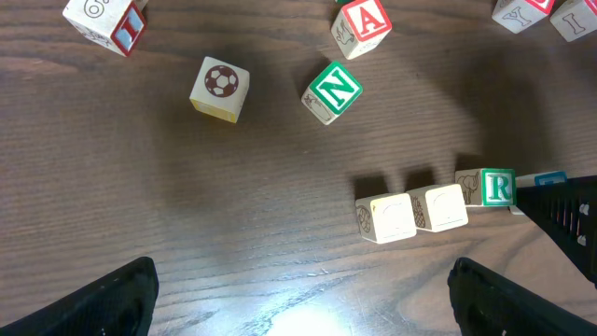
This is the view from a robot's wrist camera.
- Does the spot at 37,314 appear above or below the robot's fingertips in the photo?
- Below
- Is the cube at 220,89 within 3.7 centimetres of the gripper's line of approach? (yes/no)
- No
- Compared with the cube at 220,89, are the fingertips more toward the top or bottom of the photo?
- Bottom
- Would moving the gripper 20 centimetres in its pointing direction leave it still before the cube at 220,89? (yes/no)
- No
